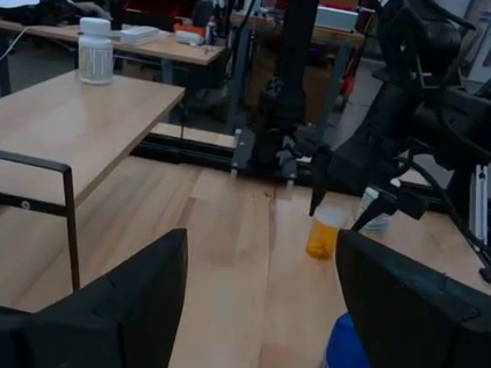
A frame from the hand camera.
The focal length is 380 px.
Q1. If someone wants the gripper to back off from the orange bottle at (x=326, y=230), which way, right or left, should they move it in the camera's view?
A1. left

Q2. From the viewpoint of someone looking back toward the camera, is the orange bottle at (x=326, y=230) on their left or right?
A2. left

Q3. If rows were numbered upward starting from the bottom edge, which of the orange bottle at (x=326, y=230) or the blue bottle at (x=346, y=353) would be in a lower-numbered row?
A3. the blue bottle

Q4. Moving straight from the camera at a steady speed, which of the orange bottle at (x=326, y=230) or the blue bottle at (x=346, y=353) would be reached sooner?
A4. the blue bottle

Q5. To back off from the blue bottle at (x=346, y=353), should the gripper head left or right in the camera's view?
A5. left

